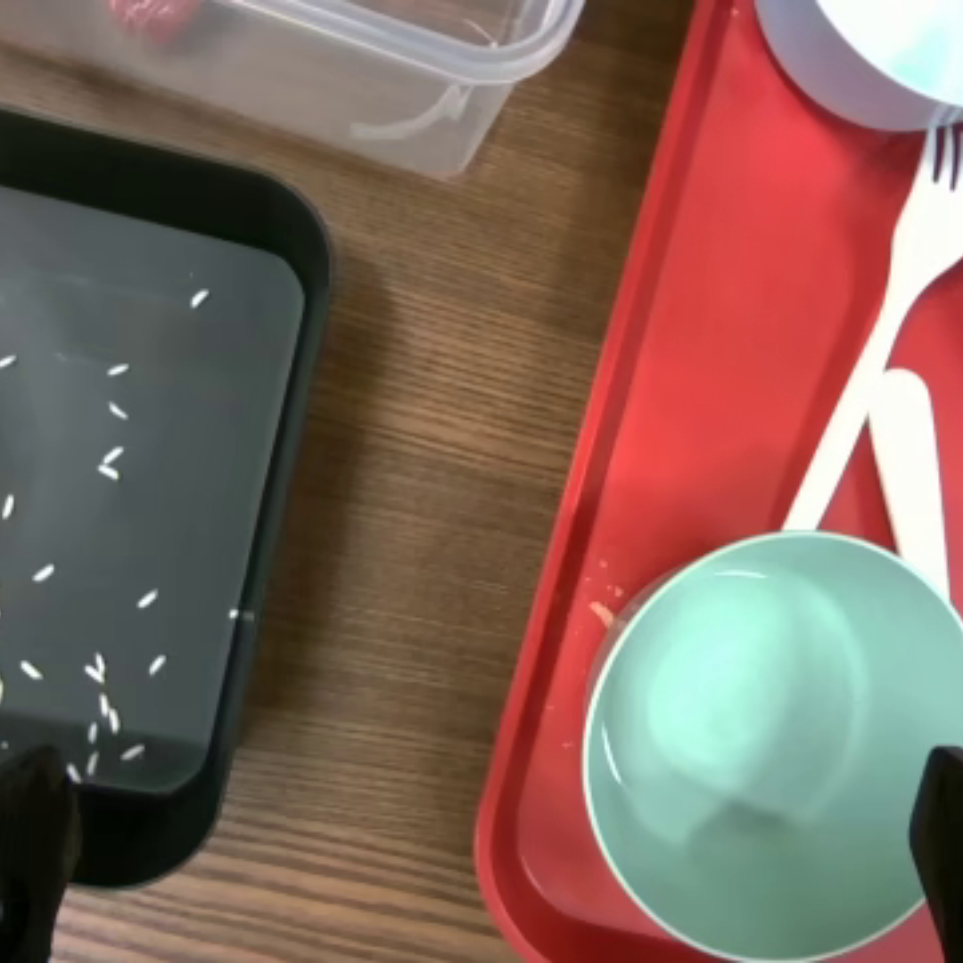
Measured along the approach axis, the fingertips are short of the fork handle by 19.4 cm.
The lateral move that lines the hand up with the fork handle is 11.4 cm to the right.
